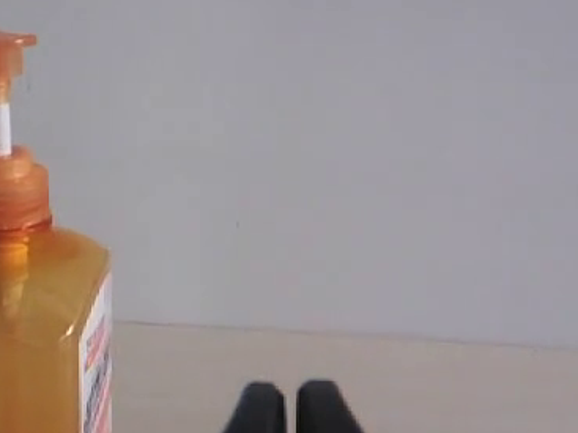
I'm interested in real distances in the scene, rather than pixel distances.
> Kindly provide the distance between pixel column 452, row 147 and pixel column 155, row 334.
30.5 cm
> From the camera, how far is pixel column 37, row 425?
28.9 cm
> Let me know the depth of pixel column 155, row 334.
68.7 cm
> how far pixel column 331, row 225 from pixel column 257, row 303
10.0 cm
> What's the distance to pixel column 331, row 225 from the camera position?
67.6 cm
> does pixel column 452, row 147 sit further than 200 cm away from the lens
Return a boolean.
False
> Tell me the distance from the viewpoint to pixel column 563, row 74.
62.7 cm
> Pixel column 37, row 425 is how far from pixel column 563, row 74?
49.9 cm
